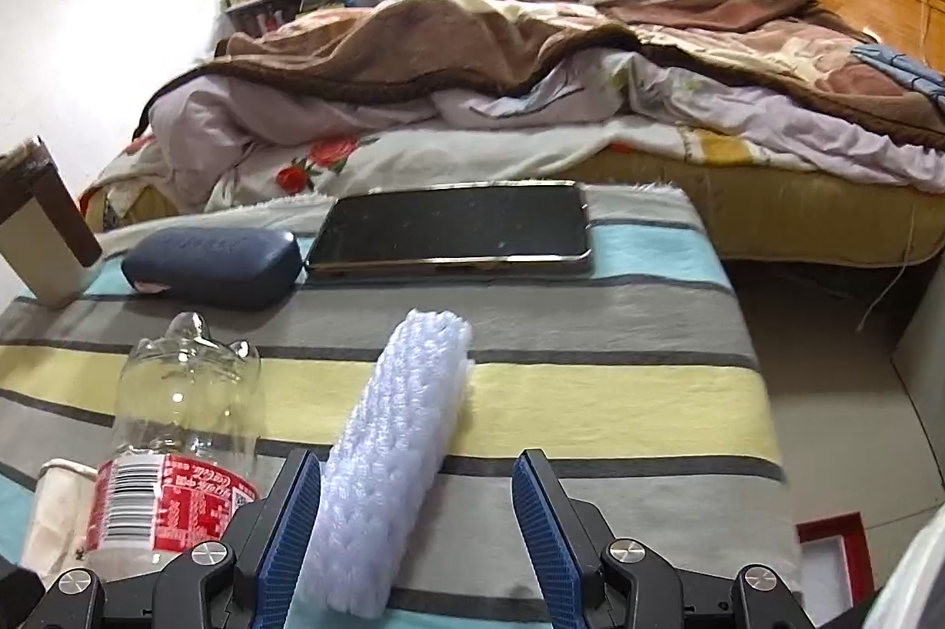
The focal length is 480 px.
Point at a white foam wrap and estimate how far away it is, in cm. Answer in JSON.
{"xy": [392, 451], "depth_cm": 14.1}
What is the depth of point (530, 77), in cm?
61.2
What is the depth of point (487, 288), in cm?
22.8
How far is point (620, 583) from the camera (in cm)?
7.0
